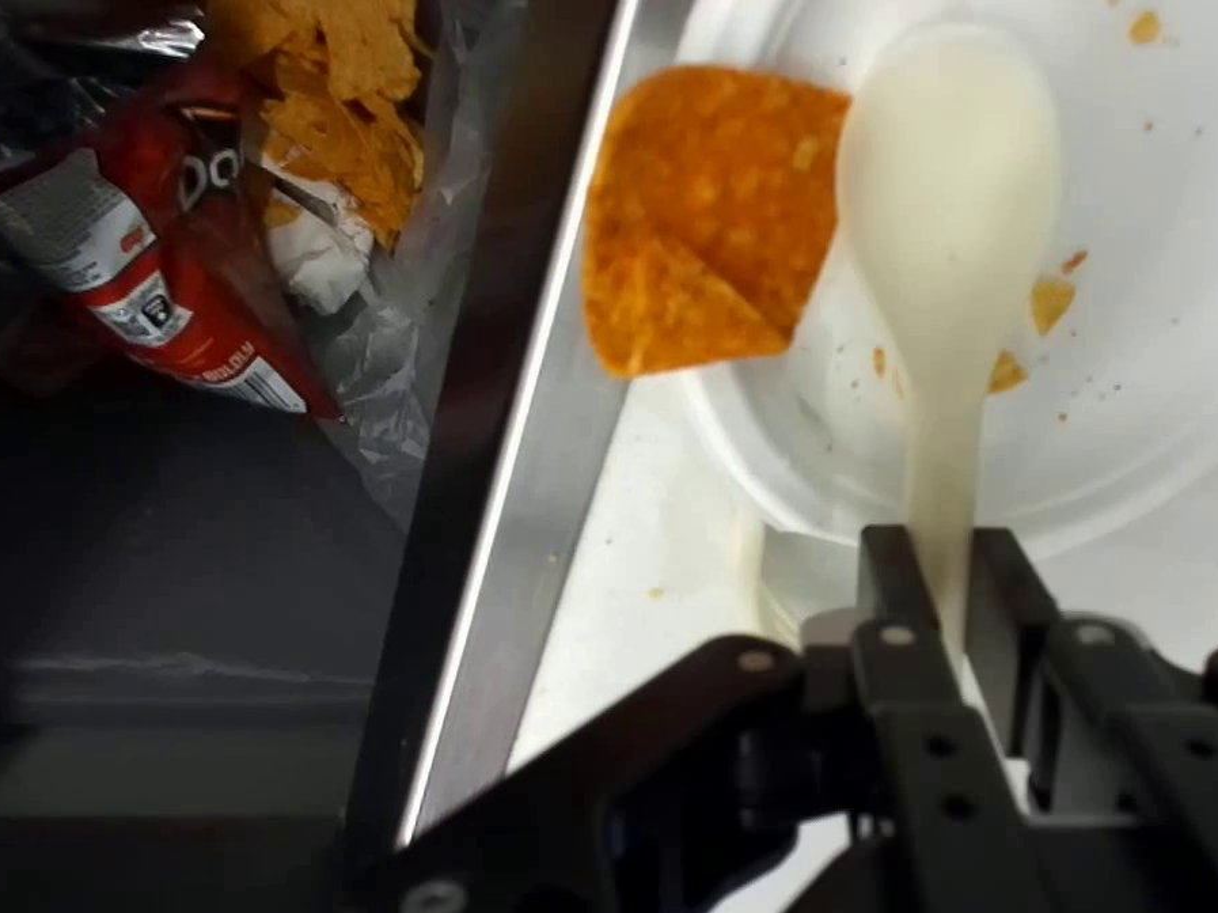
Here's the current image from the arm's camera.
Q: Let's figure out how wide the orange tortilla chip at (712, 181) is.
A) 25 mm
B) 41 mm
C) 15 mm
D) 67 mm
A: B) 41 mm
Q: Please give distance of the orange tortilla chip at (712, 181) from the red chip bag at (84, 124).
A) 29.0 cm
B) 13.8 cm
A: A) 29.0 cm
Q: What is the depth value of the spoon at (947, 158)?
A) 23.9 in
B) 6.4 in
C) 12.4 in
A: B) 6.4 in
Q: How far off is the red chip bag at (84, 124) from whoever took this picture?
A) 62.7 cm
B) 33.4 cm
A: B) 33.4 cm
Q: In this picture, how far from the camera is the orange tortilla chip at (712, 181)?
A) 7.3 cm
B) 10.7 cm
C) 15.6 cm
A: C) 15.6 cm
